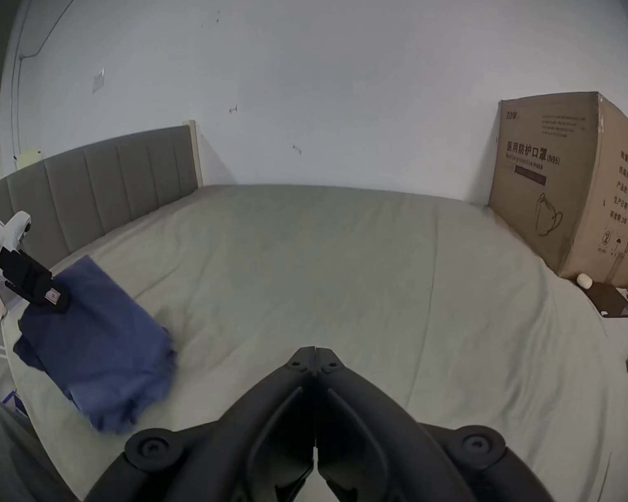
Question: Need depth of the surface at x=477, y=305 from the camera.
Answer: Approximately 13.3 inches

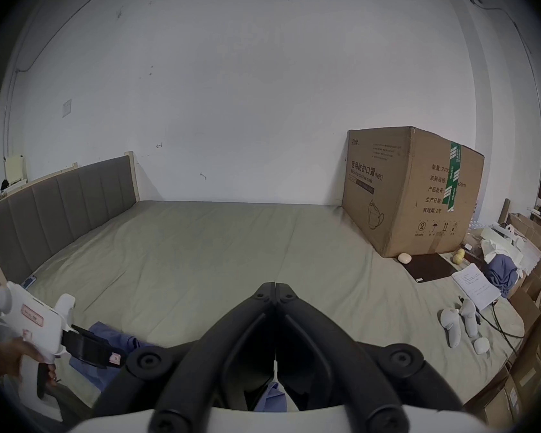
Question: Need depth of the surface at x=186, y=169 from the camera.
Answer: Approximately 44.3 inches

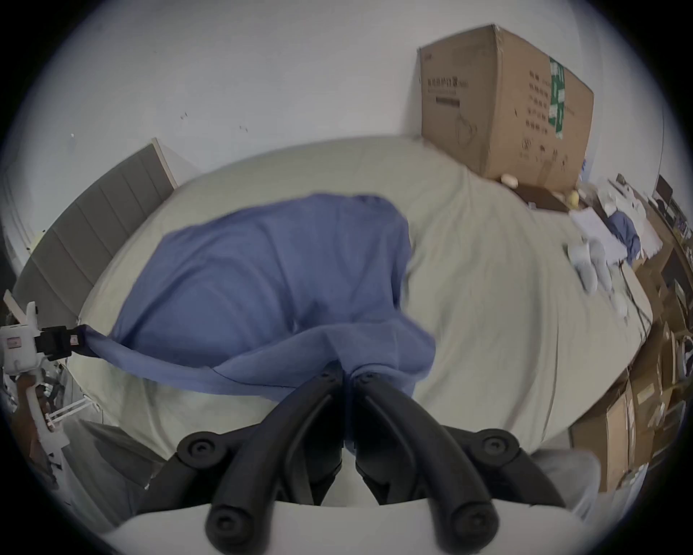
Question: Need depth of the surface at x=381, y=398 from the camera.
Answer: Approximately 2.8 inches

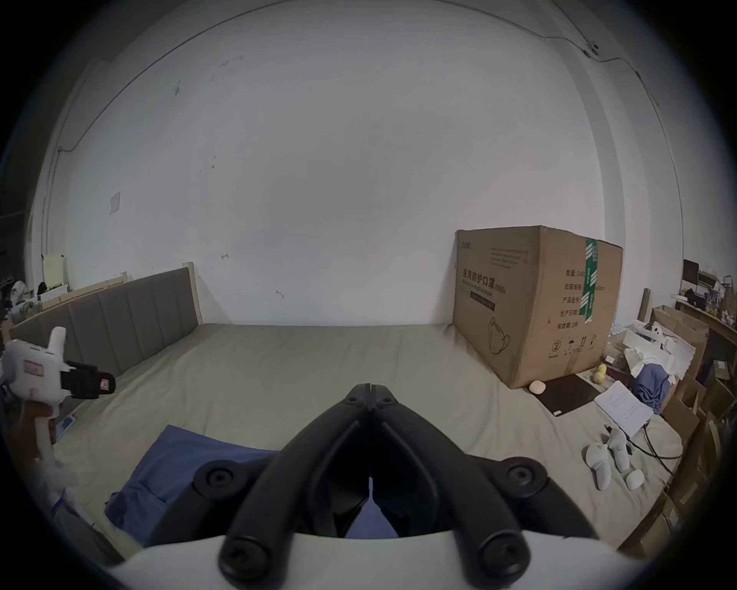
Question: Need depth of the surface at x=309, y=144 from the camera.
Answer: Approximately 36.3 inches

